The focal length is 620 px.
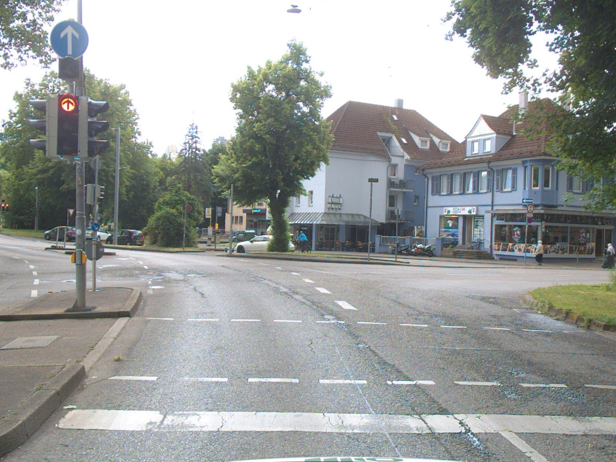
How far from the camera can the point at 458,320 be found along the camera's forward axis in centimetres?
1120

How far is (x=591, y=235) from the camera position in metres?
45.4

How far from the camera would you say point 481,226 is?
161 feet

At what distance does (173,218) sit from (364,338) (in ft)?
118

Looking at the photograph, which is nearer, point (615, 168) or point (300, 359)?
point (300, 359)

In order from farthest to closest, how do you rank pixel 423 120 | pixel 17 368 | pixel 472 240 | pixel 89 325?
pixel 423 120
pixel 472 240
pixel 89 325
pixel 17 368

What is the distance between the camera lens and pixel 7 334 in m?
8.91

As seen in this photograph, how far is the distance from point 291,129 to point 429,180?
21528 mm

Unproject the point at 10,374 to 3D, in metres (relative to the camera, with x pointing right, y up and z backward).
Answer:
(-2.76, -1.27, -5.84)

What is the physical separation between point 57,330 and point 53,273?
464 inches

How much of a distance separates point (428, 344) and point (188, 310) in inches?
185

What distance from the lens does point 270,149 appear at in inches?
1479

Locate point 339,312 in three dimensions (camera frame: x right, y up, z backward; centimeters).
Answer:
(59, -144, -1150)

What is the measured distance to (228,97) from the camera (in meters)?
35.5

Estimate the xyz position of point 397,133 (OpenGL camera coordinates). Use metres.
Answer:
(9.07, 9.47, -62.70)

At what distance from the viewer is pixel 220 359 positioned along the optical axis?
7316 mm

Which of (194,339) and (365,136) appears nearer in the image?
(194,339)

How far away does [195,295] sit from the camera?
1404cm

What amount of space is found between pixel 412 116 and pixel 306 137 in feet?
114

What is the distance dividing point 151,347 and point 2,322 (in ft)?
11.7

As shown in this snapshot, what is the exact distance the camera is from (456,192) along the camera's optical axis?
169 feet

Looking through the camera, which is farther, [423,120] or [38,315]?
[423,120]

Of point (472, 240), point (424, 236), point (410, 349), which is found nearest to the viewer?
point (410, 349)
